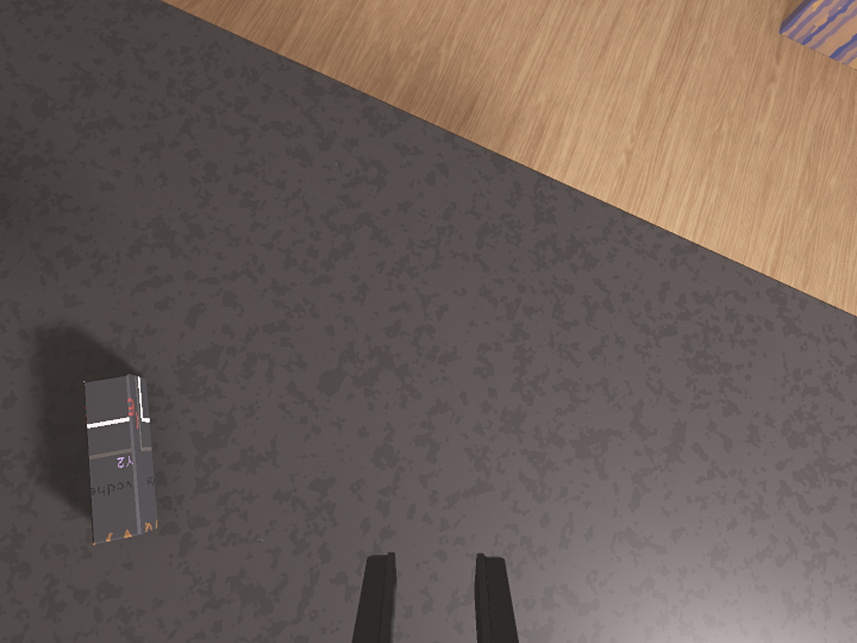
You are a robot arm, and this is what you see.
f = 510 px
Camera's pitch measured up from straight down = 15°
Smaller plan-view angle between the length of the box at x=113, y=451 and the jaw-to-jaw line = 78°
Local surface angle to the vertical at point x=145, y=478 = 0°
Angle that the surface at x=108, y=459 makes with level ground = 0°
